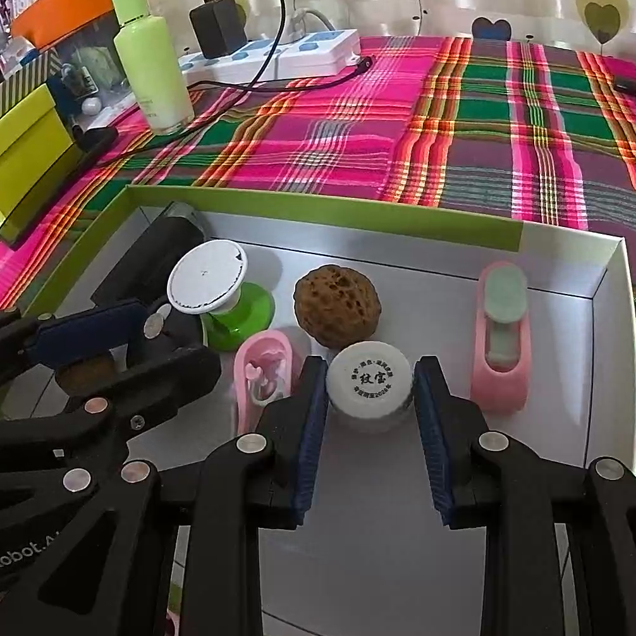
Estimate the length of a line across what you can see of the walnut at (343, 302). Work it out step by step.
Actual size ≈ 2.8 cm
Opposite edges: (298, 320), (375, 291)
Size in pixels = √((375 − 298)² + (320 − 291)²) = 82 px
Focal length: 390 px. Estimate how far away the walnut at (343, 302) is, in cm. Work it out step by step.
Depth = focal length × actual size ÷ size in pixels = 390 × 2.8 ÷ 82 = 13.3 cm
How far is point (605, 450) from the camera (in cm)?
8.9
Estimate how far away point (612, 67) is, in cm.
29.5
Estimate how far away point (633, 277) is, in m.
0.143
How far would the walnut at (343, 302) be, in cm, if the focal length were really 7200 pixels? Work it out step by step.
Depth = focal length × actual size ÷ size in pixels = 7200 × 2.8 ÷ 82 = 245.9 cm
